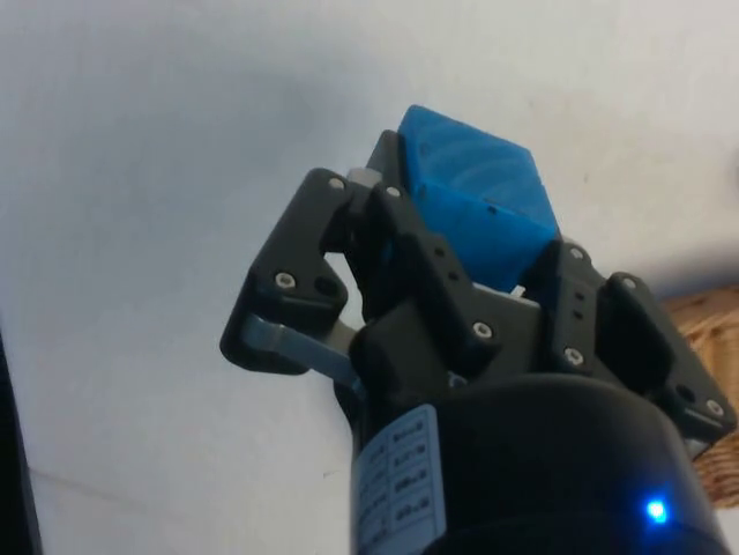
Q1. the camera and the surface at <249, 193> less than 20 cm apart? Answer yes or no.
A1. No.

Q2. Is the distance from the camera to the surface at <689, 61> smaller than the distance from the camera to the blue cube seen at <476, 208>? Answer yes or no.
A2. No.

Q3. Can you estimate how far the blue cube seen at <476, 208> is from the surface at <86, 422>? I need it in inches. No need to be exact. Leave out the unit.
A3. 16

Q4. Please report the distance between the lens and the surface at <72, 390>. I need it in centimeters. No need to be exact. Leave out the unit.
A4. 49

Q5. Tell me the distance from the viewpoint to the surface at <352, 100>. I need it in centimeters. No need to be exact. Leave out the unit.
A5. 35

